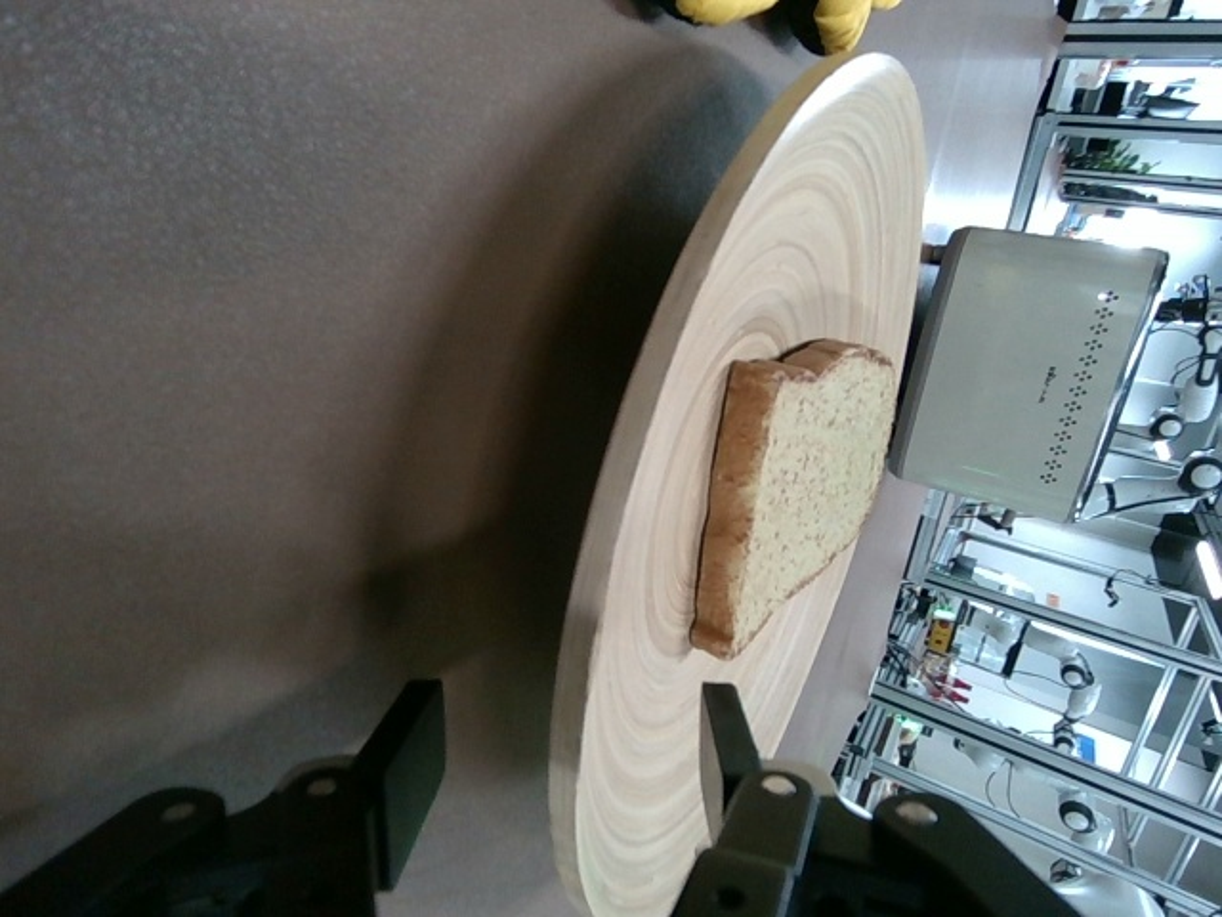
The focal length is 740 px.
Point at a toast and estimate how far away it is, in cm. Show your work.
Location: (793, 480)
Edge pixels: (769, 617), (821, 339)
Span in the image = √((821 − 769)² + (617 − 339)²) = 283 px
Physical span ≈ 11.8 cm
Depth = focal length × physical span / span in the image = 740 × 11.8 / 283 = 30.9 cm
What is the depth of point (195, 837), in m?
0.101
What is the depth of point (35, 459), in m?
0.094
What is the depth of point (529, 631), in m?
0.214
